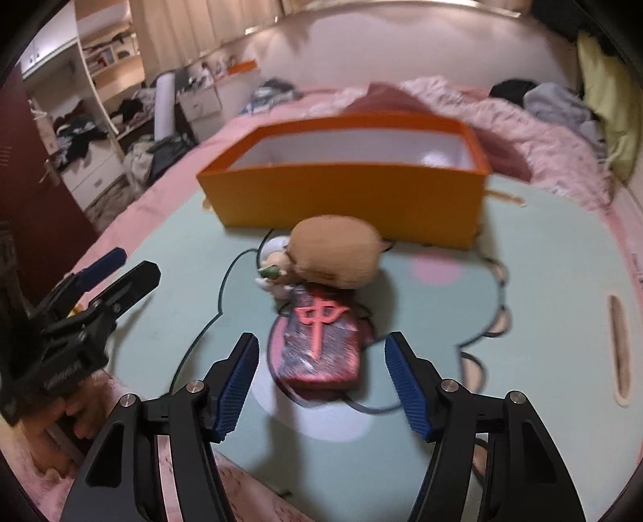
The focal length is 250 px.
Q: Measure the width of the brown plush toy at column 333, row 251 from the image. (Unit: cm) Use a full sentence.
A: The real-world width of the brown plush toy at column 333, row 251 is close to 4.8 cm.
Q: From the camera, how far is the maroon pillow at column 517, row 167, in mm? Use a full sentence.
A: The maroon pillow at column 517, row 167 appears at a camera distance of 225 mm.
